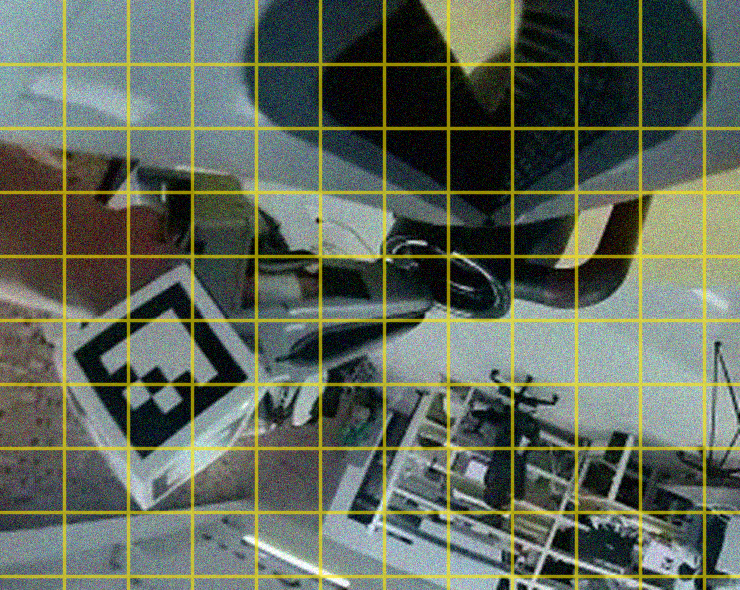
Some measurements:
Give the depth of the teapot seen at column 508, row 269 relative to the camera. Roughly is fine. 23 cm.
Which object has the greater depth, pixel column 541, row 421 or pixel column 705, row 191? Pixel column 541, row 421.
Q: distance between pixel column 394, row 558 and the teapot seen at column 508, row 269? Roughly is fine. 483 cm.
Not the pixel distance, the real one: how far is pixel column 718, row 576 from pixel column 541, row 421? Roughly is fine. 253 cm.
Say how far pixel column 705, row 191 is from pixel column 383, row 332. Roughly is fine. 34 cm.
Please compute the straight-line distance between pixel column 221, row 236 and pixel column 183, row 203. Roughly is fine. 3 cm.
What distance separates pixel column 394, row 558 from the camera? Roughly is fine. 390 cm.
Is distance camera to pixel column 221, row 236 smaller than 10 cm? No.
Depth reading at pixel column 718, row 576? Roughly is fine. 155 cm.
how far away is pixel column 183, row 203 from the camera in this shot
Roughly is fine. 19 cm.
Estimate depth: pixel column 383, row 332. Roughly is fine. 23 cm.
